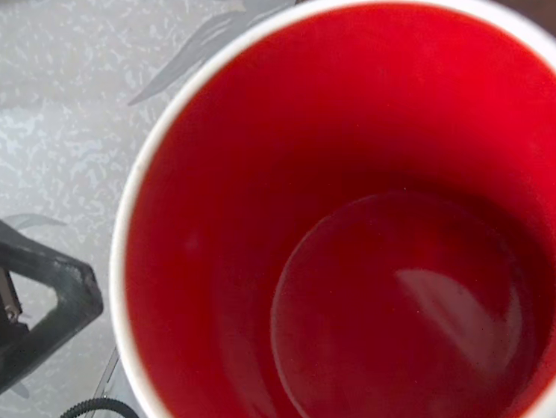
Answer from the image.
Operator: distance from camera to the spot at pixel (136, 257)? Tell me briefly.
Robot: The camera sees the spot at pixel (136, 257) at a depth of 9.3 cm.
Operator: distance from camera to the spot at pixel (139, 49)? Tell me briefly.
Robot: The camera sees the spot at pixel (139, 49) at a depth of 59.5 cm.
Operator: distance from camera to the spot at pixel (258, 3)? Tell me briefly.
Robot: The camera sees the spot at pixel (258, 3) at a depth of 63.2 cm.
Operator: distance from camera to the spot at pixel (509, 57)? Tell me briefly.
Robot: The camera sees the spot at pixel (509, 57) at a depth of 7.9 cm.
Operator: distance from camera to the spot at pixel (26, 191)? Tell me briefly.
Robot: The camera sees the spot at pixel (26, 191) at a depth of 59.3 cm.
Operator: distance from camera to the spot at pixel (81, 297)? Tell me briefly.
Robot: The camera sees the spot at pixel (81, 297) at a depth of 15.1 cm.
